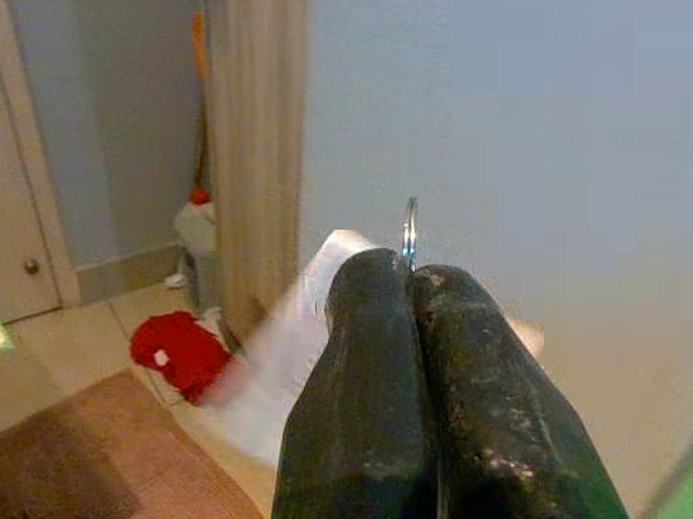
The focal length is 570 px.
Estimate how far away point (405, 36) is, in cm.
31.2
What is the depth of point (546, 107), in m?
0.25
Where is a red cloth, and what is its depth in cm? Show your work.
Position in the image: (196, 355)
Edge pixels: (162, 374), (198, 326)
Span in pixels = √((198 − 162)² + (374 − 326)²) = 60 px
Actual span ≈ 11.4 cm
Depth = focal length × actual span / span in pixels = 570 × 11.4 / 60 = 108.3 cm
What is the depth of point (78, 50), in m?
1.03
